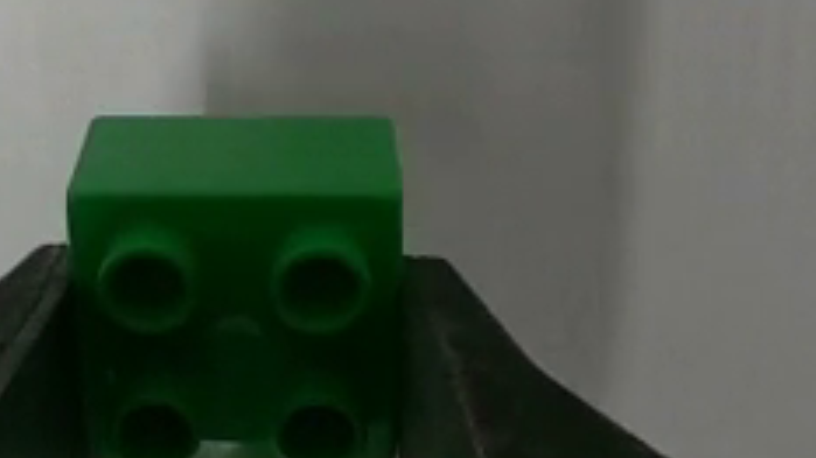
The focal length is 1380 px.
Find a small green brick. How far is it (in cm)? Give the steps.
Location: (236, 242)
Endpoints: (78, 293), (397, 293)
Size in pixels = 397 - 78 = 319 px
Actual size ≈ 3.0 cm
Depth = focal length · actual size / size in pixels = 1380 · 3.0 / 319 = 13.0 cm
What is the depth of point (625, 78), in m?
0.173
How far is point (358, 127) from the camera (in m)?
0.138
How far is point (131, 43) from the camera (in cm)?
17.1
